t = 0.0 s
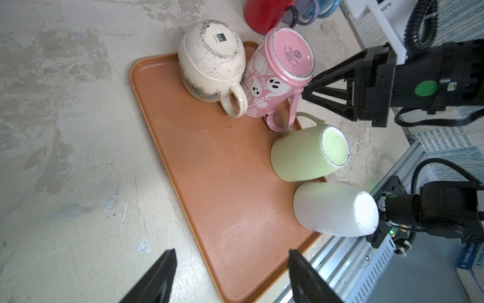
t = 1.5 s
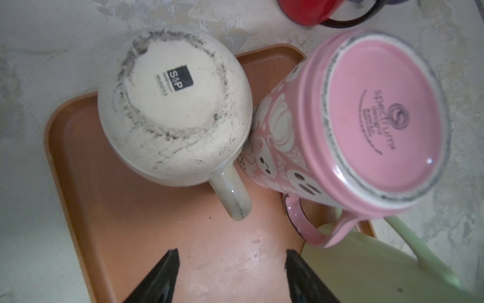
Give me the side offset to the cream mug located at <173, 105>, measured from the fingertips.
0.028 m to the left

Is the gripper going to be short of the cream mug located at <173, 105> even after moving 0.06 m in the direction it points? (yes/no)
no

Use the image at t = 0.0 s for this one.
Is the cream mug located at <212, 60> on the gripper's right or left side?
left

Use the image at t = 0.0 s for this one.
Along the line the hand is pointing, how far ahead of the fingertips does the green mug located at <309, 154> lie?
0.153 m

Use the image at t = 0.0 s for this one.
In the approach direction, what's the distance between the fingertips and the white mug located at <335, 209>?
0.119 m

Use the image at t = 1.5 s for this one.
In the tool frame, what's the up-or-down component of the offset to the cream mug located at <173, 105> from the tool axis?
0.067 m up

